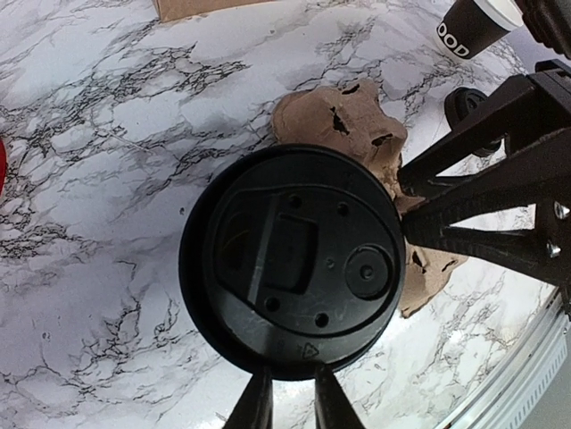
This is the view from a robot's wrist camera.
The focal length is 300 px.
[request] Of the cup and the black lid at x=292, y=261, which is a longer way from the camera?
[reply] The cup
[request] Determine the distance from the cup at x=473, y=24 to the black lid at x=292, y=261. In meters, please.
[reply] 0.374 m
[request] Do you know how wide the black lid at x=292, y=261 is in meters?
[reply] 0.081 m
